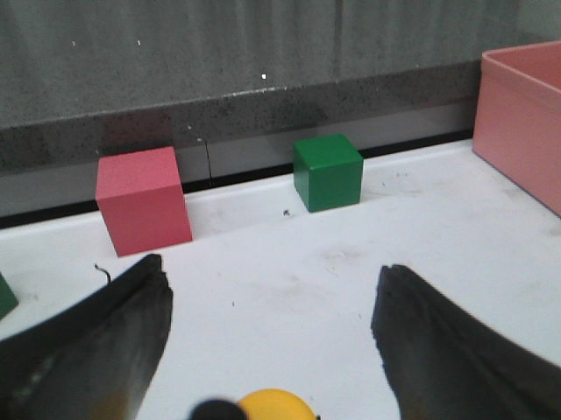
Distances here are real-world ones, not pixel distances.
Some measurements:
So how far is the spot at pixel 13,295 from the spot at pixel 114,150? 5.2 inches
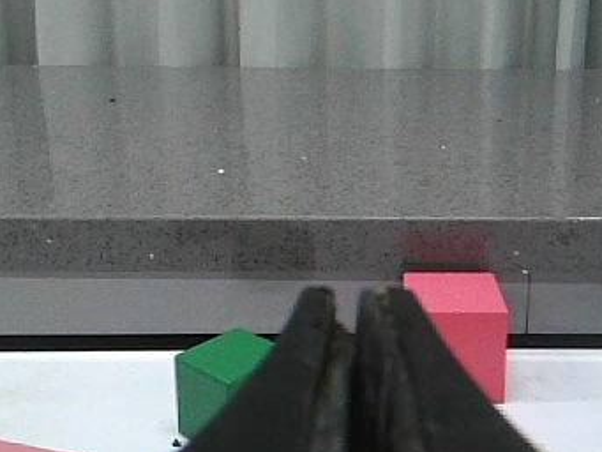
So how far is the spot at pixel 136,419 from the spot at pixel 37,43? 31.2 inches
